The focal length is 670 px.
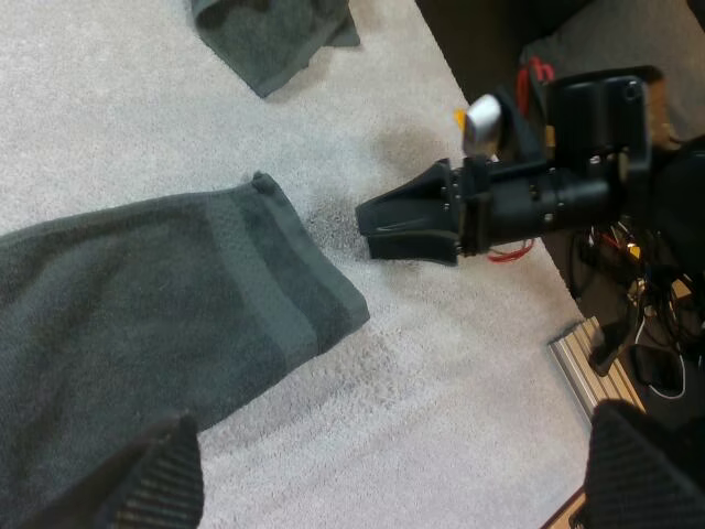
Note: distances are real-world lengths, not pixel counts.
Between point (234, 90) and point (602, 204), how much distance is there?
0.994 ft

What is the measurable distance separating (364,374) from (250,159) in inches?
7.56

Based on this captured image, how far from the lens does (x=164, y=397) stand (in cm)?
41.5

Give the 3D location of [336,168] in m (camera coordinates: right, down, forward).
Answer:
(-0.027, -0.096, 0.588)

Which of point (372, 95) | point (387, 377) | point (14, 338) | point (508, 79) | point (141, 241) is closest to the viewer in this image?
point (14, 338)

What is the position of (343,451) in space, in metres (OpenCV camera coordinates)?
(-0.017, 0.123, 0.477)

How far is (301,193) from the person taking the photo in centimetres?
55.1

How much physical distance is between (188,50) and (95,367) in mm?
275

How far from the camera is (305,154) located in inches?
22.53

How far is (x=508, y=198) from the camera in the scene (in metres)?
0.462

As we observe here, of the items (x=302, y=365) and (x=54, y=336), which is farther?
(x=302, y=365)

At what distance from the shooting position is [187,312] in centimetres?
44.6

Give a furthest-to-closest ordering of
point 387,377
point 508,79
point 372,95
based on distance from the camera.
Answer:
point 508,79 > point 372,95 > point 387,377

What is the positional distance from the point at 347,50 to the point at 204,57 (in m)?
0.163

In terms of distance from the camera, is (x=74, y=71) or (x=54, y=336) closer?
(x=54, y=336)

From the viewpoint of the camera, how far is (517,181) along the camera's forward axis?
0.466m

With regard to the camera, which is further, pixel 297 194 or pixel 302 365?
pixel 297 194

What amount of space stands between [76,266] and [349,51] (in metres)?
0.362

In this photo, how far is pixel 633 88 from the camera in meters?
0.415

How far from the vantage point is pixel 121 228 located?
0.443 m

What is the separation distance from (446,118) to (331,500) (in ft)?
1.396

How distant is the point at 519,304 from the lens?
658 mm

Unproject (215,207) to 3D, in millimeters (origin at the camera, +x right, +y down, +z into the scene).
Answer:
(-112, -51, 493)
